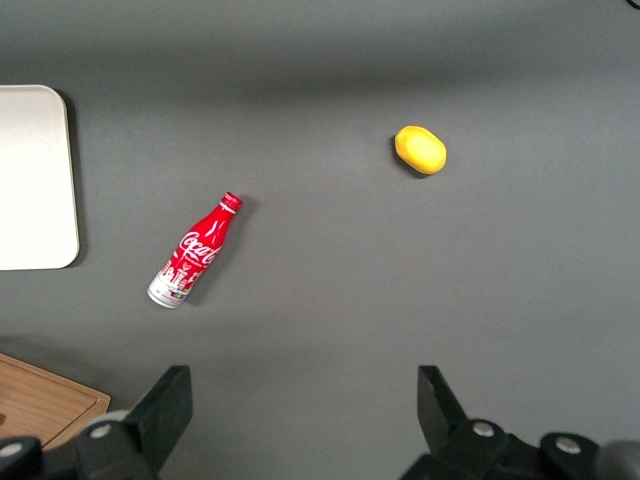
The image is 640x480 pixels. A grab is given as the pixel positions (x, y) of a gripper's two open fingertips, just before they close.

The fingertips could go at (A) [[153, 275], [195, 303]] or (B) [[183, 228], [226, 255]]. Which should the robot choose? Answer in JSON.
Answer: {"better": "B", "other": "off_balance"}

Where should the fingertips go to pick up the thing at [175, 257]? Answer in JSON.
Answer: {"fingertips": [[179, 235], [219, 264]]}

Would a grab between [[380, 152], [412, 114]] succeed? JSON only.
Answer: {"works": false, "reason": "slips"}

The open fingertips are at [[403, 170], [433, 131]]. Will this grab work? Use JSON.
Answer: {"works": true}

